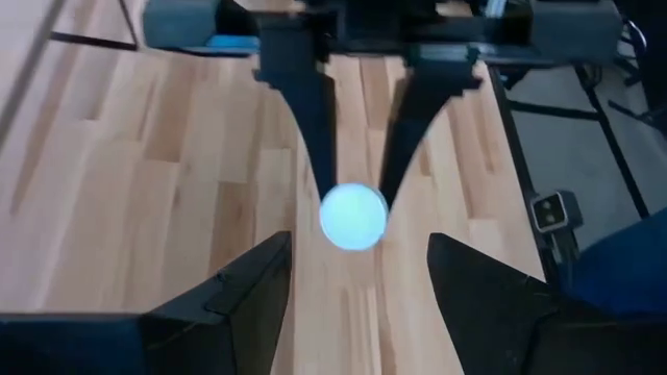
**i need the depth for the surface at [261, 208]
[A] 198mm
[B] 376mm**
B

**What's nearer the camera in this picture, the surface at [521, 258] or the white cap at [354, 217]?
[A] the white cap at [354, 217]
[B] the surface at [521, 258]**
A

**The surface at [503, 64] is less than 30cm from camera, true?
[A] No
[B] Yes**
B

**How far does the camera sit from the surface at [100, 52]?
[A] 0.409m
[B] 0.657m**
A

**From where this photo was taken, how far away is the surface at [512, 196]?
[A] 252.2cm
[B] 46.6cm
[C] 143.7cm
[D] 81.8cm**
B

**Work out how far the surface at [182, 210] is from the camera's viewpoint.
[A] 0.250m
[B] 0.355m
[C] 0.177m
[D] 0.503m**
B

